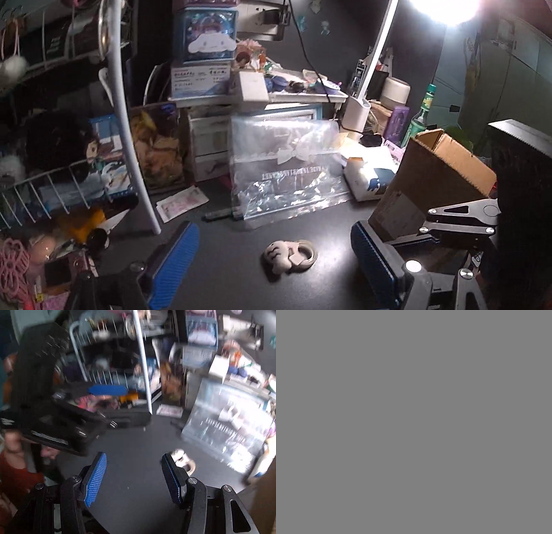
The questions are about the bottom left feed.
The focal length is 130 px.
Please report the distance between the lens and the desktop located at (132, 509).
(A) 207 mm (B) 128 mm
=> A
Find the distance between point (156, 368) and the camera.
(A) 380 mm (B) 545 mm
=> A
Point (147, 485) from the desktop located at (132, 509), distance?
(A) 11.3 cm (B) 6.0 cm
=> B
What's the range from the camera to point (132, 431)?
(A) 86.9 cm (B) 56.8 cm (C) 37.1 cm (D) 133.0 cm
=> C
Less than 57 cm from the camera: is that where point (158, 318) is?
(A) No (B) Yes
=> B
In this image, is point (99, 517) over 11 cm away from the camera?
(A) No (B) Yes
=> B
